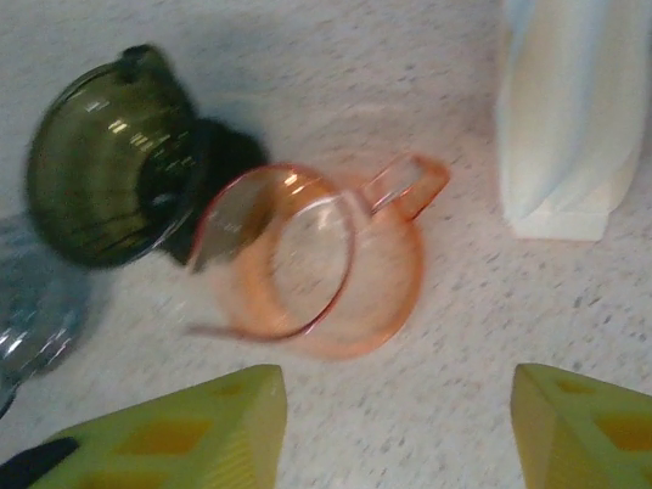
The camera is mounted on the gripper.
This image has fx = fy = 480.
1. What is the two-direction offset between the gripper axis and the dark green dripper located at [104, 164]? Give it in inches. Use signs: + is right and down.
(-6.5, 0.9)
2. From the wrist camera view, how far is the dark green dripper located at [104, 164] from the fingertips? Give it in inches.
9.7
